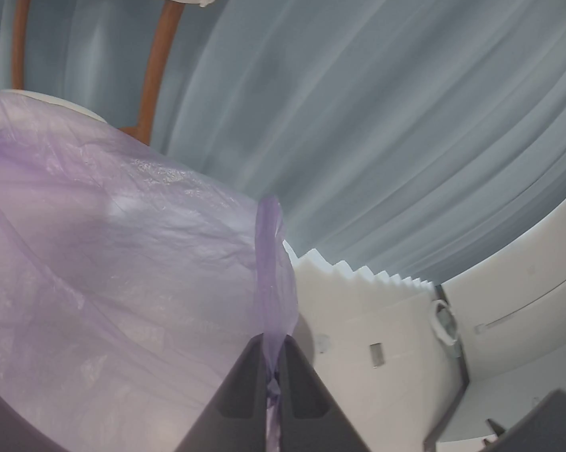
Of the spot at [416, 234] and the spot at [387, 183], the camera is farther from the spot at [416, 234].
The distance between the camera and the spot at [416, 313] comes out to 135 cm.
The range from the camera to the spot at [395, 153] is 58 cm.
The distance from the camera to the spot at [413, 204] is 72 cm.
A string stretched from the spot at [387, 183] to the spot at [387, 224] would measure 23 cm.
The spot at [416, 313] lies at a distance from the spot at [395, 153] of about 134 cm.
